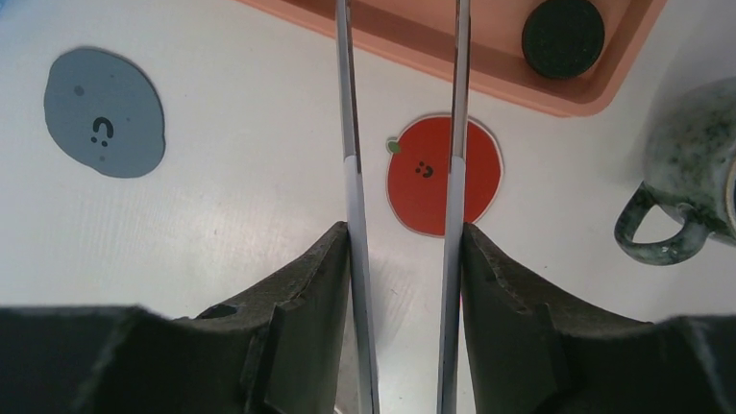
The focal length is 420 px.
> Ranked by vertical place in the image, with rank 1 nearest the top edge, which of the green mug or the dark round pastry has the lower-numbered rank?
the dark round pastry
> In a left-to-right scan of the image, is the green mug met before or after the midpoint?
after
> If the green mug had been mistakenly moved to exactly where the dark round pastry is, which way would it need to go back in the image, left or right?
right
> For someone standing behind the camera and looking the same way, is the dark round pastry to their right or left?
right
